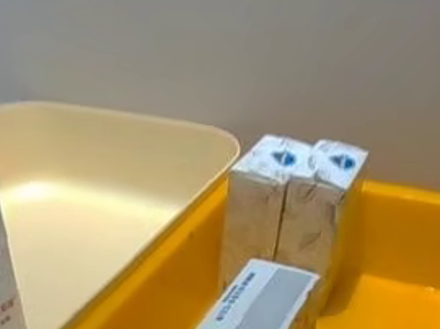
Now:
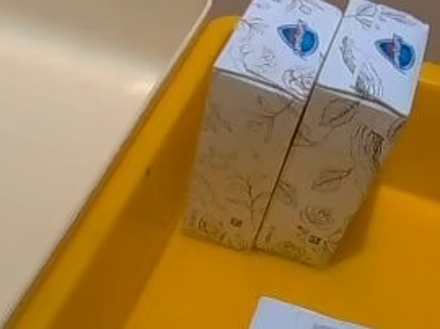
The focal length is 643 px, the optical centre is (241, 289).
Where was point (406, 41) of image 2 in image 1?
[350, 157]
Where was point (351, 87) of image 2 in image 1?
[311, 176]
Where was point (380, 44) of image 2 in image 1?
[333, 158]
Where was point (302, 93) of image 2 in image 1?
[282, 182]
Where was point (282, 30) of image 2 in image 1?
[273, 154]
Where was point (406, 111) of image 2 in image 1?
[346, 187]
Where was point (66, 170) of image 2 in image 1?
hidden
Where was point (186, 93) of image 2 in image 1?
[218, 199]
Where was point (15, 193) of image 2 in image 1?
[106, 281]
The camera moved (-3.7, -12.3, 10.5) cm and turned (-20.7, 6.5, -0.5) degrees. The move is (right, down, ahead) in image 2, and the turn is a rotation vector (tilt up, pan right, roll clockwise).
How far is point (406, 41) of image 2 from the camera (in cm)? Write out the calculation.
Match in image 1: (350, 157)
Lens distortion: small
With the camera's turn undone = (350, 157) rotated by (20.7, -6.5, 0.5) degrees = (289, -113)
Shift in y = -113 - 41 = -154 px
Pixels from centre = -113 - 289 = -402 px
Depth = (focal length × move down - pixels from centre × move ahead) / shift = (643 × (-12.3) - (-402) × 10.5) / (-154) = (-7908.9 - (-4221)) / (-154) = -3687.9 / (-154) = 23.9 cm
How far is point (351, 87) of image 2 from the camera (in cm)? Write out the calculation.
Match in image 1: (311, 176)
Lens distortion: small
With the camera's turn undone = (311, 176) rotated by (20.7, -6.5, 0.5) degrees = (244, -90)
Shift in y = -90 - 87 = -177 px
Pixels from centre = -90 - 289 = -379 px
Depth = (focal length × move down - pixels from centre × move ahead) / shift = (643 × (-12.3) - (-379) × 10.5) / (-177) = (-7908.9 - (-3979.5)) / (-177) = -3929.4 / (-177) = 22.2 cm
